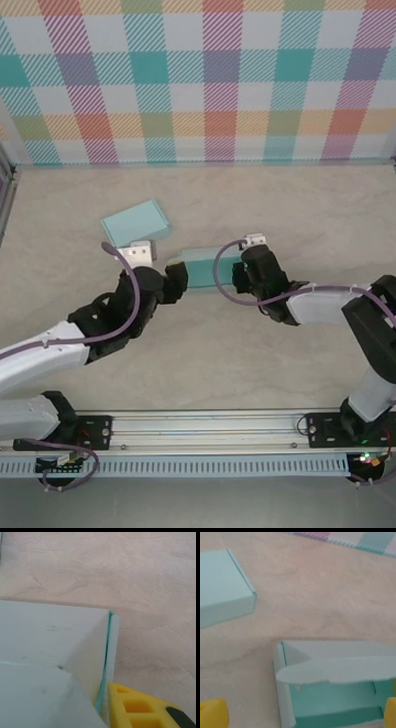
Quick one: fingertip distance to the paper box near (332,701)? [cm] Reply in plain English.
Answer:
The paper box near (332,701) sits 21.6 centimeters from the gripper's fingertips.
